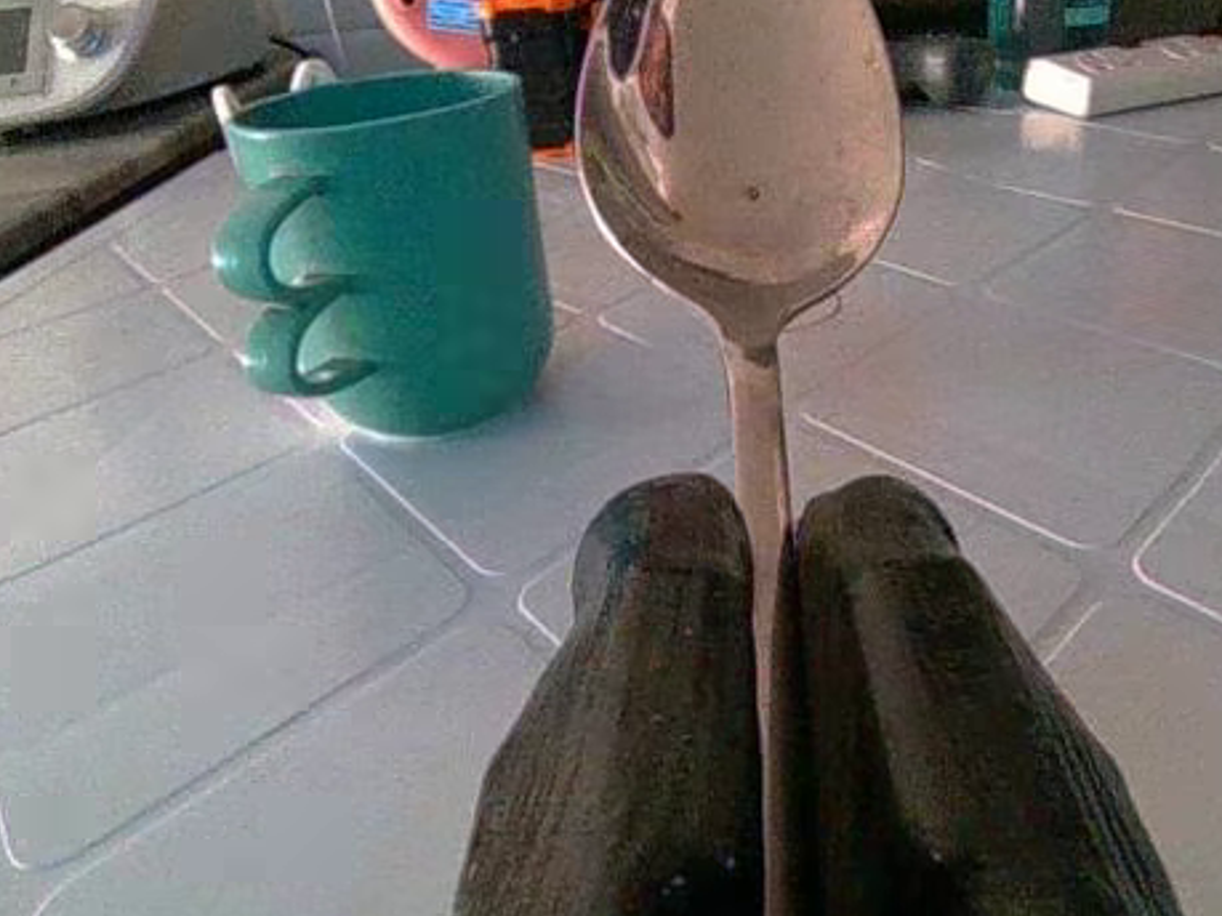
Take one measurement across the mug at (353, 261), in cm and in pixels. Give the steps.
Physical size ≈ 8.5 cm
Edge pixels: (218, 277), (541, 239)
Size in the image = √((541 - 218)² + (277 - 239)²) = 325 px
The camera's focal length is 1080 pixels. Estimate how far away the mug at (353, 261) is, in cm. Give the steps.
Depth = focal length · physical size / size in the image = 1080 · 8.5 / 325 = 28.2 cm
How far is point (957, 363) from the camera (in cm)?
32.4
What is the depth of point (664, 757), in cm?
6.2
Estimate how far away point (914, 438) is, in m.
0.287
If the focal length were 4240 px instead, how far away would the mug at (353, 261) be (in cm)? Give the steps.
Depth = focal length · physical size / size in the image = 4240 · 8.5 / 325 = 110.9 cm
